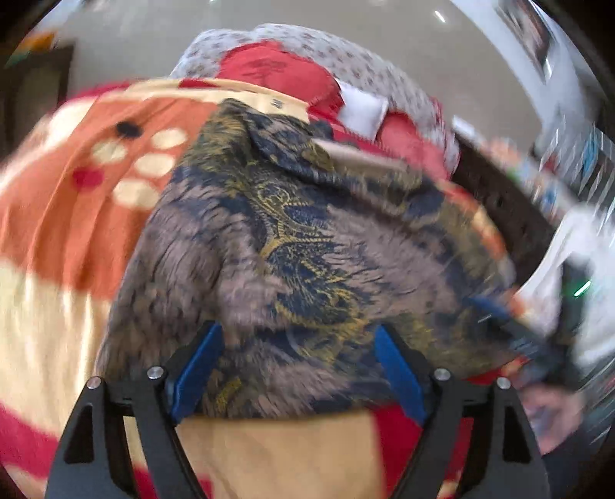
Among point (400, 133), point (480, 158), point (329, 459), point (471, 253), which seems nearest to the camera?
point (329, 459)

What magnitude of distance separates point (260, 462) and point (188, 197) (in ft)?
0.513

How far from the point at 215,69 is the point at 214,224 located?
2.750 ft

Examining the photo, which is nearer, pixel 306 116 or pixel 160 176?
pixel 160 176

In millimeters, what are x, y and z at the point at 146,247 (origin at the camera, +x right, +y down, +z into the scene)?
(-81, -8, 107)

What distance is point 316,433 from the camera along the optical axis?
10.2 cm

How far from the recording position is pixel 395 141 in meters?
0.778

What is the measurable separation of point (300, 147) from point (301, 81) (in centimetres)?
51.6

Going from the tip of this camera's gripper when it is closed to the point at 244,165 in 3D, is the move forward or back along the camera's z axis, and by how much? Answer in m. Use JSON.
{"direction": "forward", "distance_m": 0.063}

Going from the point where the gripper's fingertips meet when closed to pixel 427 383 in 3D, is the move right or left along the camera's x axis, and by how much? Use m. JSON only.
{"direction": "right", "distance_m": 0.045}

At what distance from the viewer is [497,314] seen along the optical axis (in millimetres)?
161

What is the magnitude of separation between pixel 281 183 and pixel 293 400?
17.4 cm

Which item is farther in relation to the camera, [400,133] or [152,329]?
[400,133]

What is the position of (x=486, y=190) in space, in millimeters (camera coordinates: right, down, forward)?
(1030, -390, 938)

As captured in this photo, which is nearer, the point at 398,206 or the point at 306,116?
the point at 398,206

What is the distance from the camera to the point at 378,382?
0.129m

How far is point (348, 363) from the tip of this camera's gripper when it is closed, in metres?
0.042

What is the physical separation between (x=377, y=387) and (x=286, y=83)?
0.720 m

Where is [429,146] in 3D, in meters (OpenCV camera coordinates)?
(0.562, -0.494, 0.809)

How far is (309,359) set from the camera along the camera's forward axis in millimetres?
130

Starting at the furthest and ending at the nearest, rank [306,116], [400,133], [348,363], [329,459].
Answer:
[400,133]
[306,116]
[348,363]
[329,459]

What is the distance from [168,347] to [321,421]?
0.090 metres

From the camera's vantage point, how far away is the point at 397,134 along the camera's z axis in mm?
782

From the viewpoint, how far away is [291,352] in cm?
12.6

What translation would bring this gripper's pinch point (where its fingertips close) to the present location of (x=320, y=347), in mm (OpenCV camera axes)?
(13, 16, 3)

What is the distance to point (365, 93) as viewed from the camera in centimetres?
70.3

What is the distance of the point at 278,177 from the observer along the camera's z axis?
0.208m
